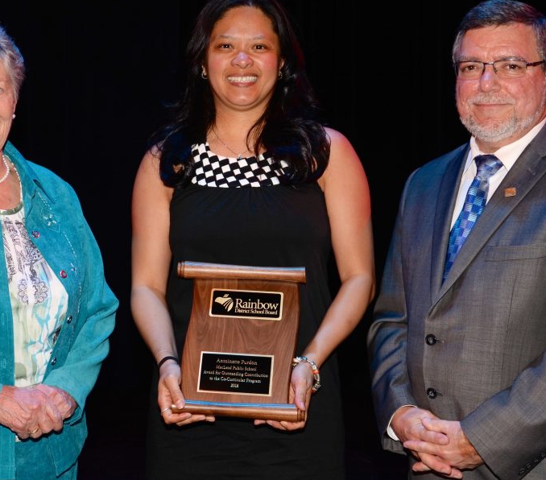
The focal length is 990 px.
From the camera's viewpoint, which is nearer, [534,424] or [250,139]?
[534,424]

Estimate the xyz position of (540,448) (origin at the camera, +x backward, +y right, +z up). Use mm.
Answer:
(-2163, 580, -451)

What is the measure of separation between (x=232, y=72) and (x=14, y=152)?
615mm

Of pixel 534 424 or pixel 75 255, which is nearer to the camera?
pixel 534 424

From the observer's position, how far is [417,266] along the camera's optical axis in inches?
94.5

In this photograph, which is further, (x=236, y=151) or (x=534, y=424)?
(x=236, y=151)

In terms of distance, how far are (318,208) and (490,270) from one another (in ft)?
1.58

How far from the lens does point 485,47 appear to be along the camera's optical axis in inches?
91.7

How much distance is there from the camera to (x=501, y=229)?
224 centimetres

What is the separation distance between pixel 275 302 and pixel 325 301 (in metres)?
0.21

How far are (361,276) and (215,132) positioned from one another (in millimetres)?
540

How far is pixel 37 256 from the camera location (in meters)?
2.45

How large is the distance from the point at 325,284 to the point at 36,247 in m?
0.73

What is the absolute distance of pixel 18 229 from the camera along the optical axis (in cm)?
246

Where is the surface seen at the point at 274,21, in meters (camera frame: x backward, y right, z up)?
(-2.54, 0.00, 0.56)

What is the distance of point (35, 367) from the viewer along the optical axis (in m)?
2.40

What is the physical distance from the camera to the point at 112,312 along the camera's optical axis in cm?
262

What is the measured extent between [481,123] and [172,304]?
878mm

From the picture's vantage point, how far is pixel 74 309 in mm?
2477

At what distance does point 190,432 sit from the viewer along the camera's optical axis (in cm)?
243

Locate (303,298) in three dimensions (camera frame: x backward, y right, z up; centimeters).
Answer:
(-247, 8, -15)
